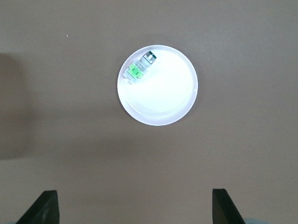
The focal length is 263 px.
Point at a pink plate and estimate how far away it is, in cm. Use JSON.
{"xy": [165, 98], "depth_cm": 61.5}
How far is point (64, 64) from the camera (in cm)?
61.6
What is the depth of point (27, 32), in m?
0.61
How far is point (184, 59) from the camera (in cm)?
59.5
